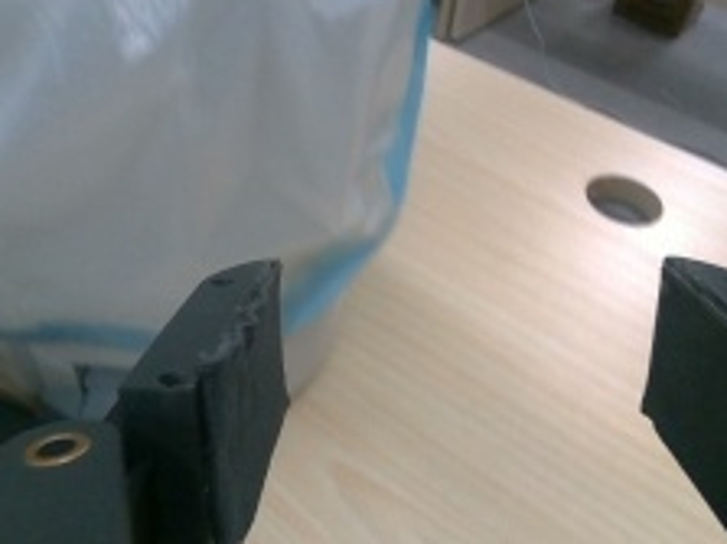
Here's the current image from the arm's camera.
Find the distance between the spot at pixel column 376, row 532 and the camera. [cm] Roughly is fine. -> Its depth is about 28 cm.
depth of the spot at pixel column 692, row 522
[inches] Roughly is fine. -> Depth: 12 in.
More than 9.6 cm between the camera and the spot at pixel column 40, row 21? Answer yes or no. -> Yes
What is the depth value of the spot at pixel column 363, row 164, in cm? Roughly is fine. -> Maybe 22 cm.
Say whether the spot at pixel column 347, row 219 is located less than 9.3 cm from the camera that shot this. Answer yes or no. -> No
